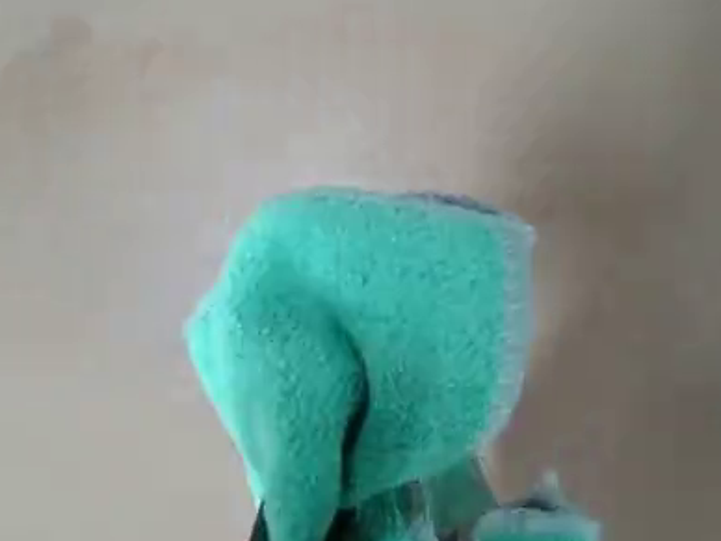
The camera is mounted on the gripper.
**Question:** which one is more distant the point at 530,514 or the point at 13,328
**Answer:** the point at 13,328

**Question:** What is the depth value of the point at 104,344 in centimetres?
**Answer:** about 38.0 cm

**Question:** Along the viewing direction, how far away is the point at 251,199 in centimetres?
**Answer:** about 35.0 cm

